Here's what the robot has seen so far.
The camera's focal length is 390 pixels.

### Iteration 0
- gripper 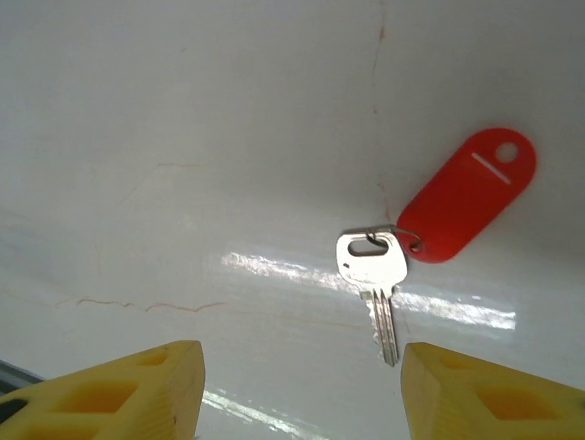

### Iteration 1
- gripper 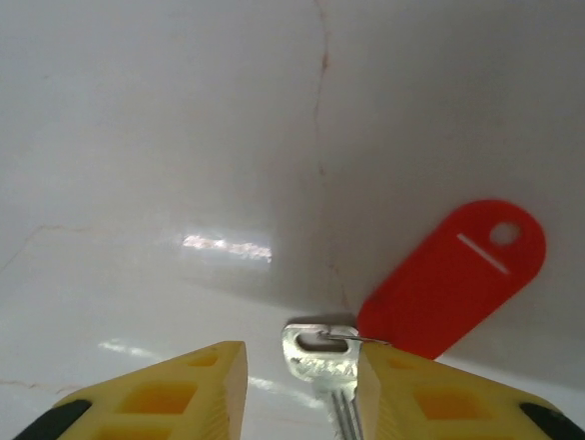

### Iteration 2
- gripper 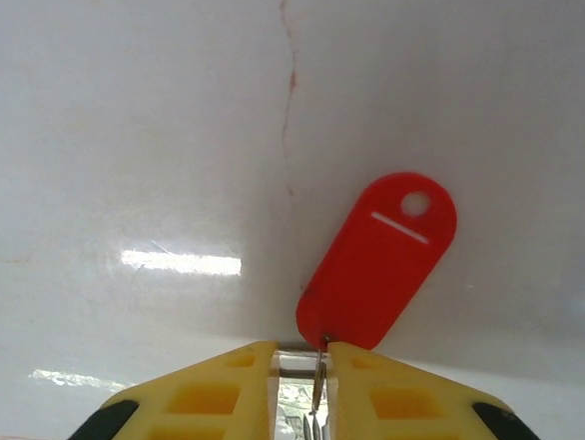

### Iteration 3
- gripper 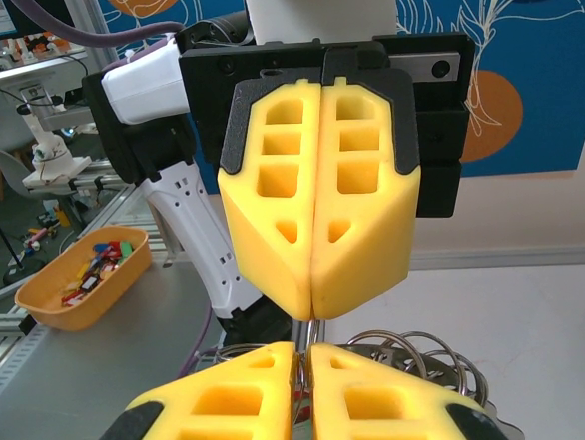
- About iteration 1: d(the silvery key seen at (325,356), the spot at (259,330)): 0.8 in.
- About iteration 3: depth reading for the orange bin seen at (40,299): 29.3 in.
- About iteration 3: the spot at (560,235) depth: 30.1 in.
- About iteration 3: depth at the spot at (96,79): 15.6 in.
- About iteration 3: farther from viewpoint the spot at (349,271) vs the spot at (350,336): The spot at (350,336).
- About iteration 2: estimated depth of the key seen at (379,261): 3.4 in.
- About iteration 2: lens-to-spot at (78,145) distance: 3.6 in.
